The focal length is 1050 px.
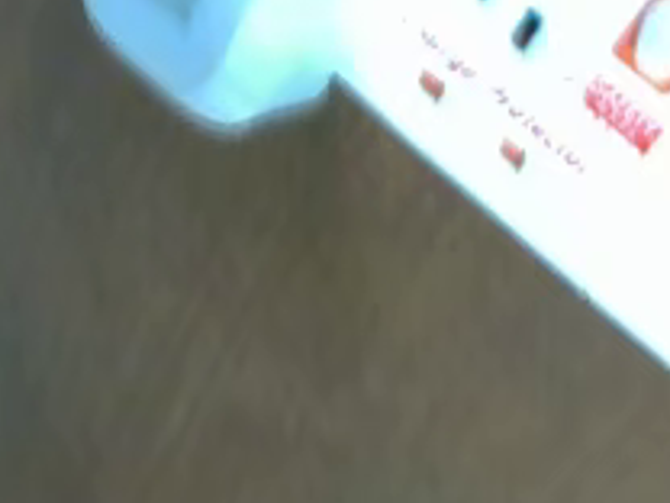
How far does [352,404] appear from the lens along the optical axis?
29.0 cm

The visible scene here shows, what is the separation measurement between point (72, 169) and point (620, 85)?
182 millimetres

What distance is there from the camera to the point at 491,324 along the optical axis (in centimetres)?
25.8

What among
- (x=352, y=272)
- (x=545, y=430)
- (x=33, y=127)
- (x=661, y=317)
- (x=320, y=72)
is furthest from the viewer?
(x=33, y=127)

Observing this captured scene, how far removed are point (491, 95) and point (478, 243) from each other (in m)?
0.052

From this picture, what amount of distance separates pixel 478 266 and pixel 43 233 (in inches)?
5.83

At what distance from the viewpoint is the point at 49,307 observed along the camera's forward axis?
34.7 centimetres

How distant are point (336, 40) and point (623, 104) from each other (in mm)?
62

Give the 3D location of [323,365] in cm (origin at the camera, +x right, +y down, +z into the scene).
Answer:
(-0.2, 3.1, 29.1)

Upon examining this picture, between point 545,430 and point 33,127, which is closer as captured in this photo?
point 545,430

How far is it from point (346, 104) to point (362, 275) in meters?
0.044

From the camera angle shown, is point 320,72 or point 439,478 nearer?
point 320,72

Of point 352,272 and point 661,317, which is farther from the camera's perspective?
point 352,272

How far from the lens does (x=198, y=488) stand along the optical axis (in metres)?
0.333

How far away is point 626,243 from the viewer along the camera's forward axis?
204 mm

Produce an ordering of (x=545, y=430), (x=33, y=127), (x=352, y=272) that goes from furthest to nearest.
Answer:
(x=33, y=127) > (x=352, y=272) > (x=545, y=430)

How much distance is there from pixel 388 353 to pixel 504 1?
0.107 metres

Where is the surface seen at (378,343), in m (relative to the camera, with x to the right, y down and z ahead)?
(0.013, 0.024, 0.279)

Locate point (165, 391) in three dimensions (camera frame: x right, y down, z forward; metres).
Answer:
(-0.049, 0.042, 0.329)

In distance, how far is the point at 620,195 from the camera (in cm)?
20.2

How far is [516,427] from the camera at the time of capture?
262 mm

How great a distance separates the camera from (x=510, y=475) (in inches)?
10.51

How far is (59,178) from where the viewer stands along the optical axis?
0.328 m
